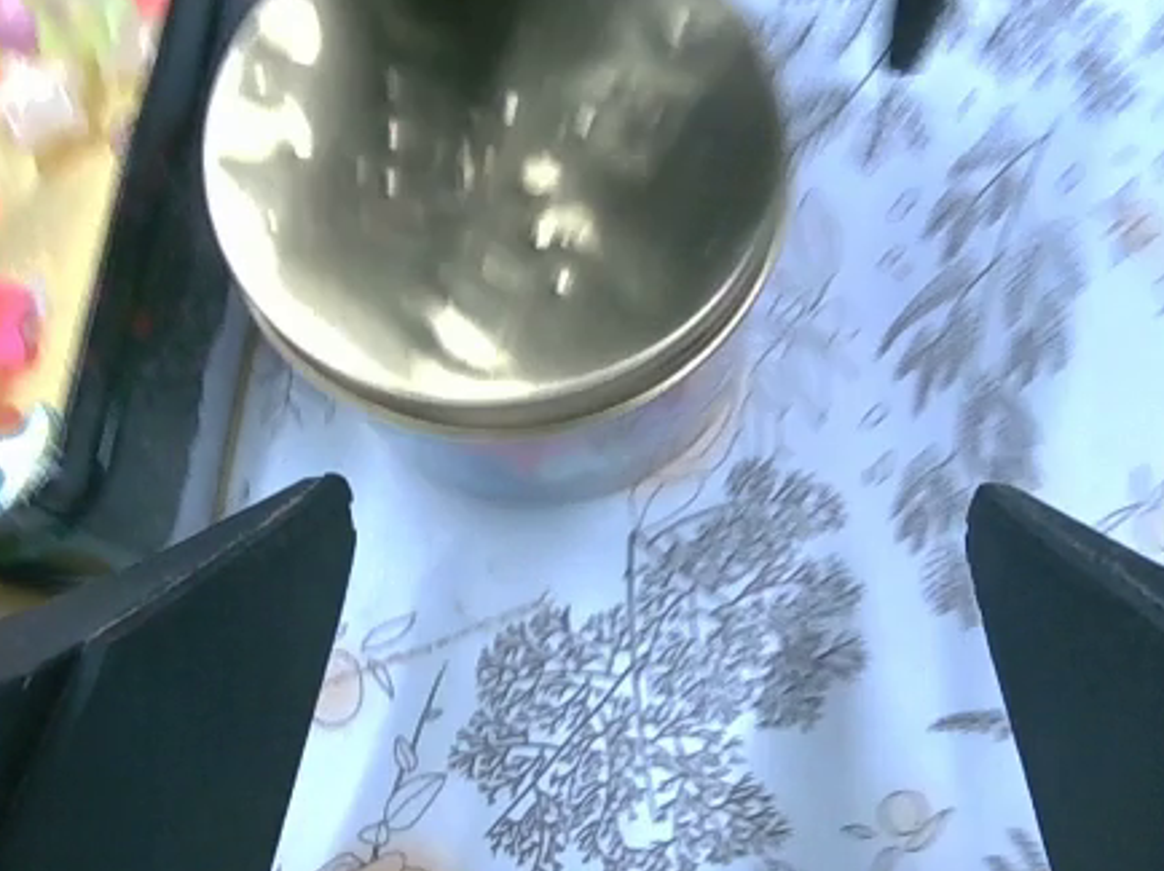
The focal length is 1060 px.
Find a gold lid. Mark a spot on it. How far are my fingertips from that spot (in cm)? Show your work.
Where the fingertips would meet: pixel (658, 507), depth ≈ 14.9 cm
Gold lid: pixel (494, 135), depth ≈ 14.8 cm
Ahead = object depth − fingertip depth = 14.8 − 14.9 = -0.1 cm
Right of the fingertips ≈ -2.3 cm
Down from the fingertips ≈ -5.2 cm
Total distance = √(ahead² + right² + down²) = √((-0.1)² + (-2.3)² + (-5.2)²) = 5.7 cm
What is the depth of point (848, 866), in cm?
17.7
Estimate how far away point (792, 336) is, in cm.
20.9
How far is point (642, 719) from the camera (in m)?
0.184
